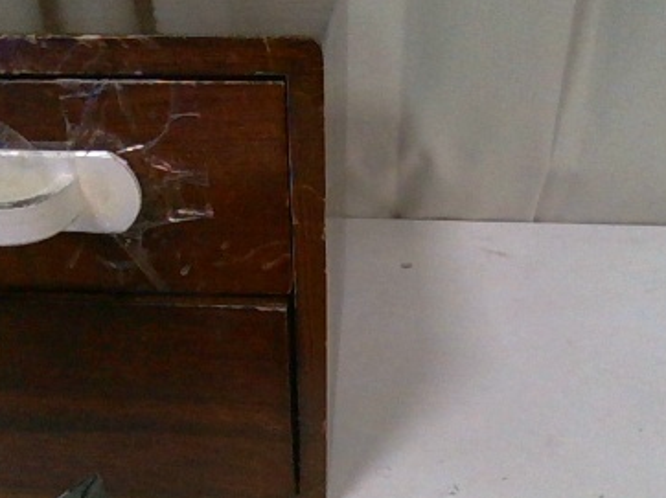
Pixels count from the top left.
What's the distance from my viewpoint to pixel column 54, row 276?
Options: 28.0cm | 264.4cm | 125.1cm | 59.2cm
28.0cm
Would you say pixel column 245, row 142 or the pale curtain at column 628, row 45 is farther from the camera?
Options: the pale curtain at column 628, row 45 | pixel column 245, row 142
the pale curtain at column 628, row 45
From this vantage point, how far off is pixel column 470, row 478?
Options: 61.0cm | 102.8cm | 21.5cm | 36.2cm
36.2cm
Tell me which of pixel column 127, row 190 and pixel column 30, row 410 sits nearer to the lens.
Options: pixel column 30, row 410 | pixel column 127, row 190
pixel column 127, row 190
